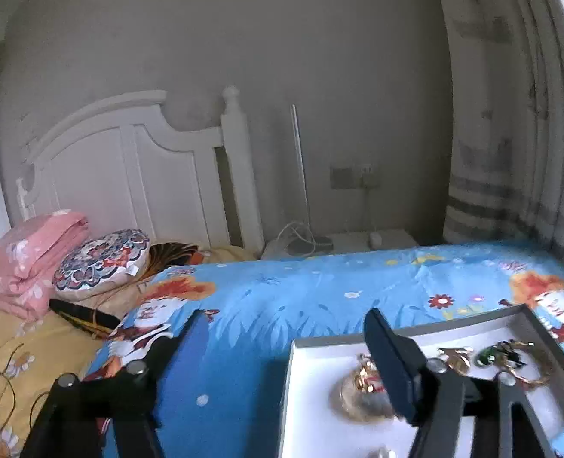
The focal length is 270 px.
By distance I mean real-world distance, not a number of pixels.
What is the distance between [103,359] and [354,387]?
318mm

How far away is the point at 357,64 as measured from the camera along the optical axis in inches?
29.71

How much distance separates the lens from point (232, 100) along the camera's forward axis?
2.621 feet

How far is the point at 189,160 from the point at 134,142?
0.264 m

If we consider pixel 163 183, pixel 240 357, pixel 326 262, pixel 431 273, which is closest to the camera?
pixel 240 357

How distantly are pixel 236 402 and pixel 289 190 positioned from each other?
30.63 inches

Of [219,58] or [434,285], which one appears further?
[219,58]

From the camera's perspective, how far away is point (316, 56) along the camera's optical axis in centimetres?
76.1

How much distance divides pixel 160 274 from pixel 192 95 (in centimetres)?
68.2

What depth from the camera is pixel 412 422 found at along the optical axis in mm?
55

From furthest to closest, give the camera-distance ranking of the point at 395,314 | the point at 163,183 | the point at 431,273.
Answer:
the point at 163,183
the point at 431,273
the point at 395,314

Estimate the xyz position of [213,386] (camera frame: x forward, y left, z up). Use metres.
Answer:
(0.234, 0.073, -0.163)

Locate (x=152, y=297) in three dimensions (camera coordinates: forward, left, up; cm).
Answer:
(40.1, 22.1, -11.2)

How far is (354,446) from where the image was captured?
0.503 ft

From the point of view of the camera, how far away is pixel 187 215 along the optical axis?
0.968 metres

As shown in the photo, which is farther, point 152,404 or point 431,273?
point 431,273

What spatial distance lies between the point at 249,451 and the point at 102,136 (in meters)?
1.176

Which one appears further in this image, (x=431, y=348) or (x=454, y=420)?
(x=431, y=348)

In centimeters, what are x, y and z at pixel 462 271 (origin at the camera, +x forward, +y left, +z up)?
(36.0, -29.7, -6.5)

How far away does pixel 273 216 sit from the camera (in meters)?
0.958

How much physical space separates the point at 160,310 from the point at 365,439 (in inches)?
13.02

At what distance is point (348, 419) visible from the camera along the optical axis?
178mm

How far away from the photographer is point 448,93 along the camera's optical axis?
72.9 centimetres
